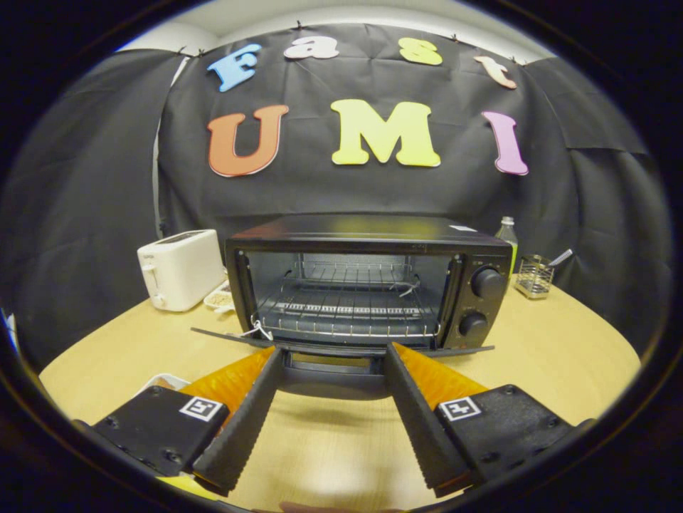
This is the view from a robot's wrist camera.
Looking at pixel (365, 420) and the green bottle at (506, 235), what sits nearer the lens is pixel (365, 420).
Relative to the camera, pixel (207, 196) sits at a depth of 690 mm.
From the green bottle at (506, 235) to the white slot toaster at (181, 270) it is 679 mm.
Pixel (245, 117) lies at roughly 636 mm from the camera.
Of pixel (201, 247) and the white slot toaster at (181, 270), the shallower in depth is the white slot toaster at (181, 270).
